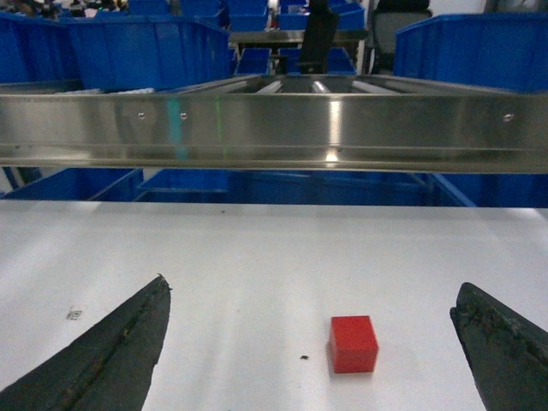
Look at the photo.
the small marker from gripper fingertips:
14.2 in
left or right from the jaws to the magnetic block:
right
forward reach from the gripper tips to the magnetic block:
4.7 in
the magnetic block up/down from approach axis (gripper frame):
down: 6.7 in
